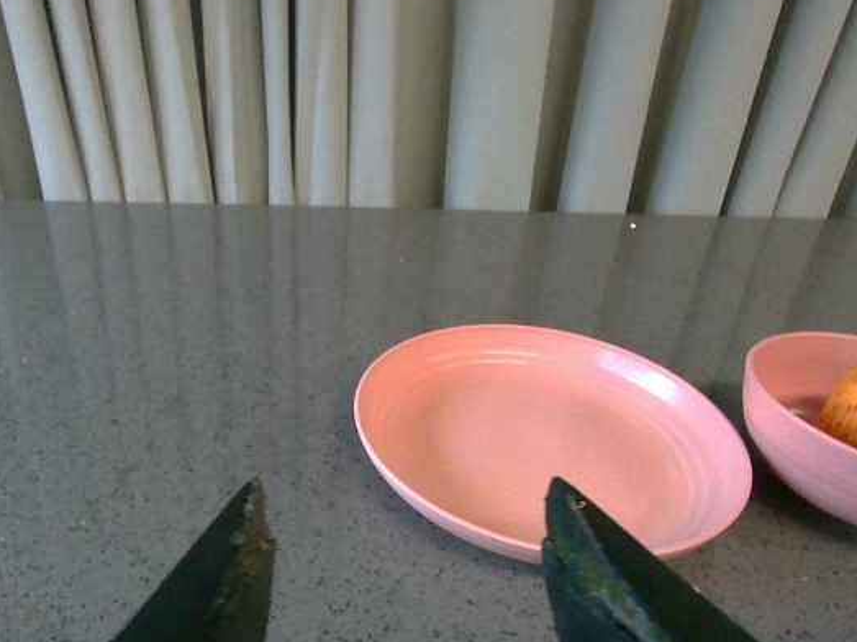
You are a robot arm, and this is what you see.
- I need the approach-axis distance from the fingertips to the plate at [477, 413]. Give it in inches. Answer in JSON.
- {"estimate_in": 9.1}
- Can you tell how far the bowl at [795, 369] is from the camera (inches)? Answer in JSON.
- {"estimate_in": 14.4}
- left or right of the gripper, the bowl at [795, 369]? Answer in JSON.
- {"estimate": "right"}
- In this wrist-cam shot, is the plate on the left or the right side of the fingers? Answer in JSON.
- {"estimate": "right"}
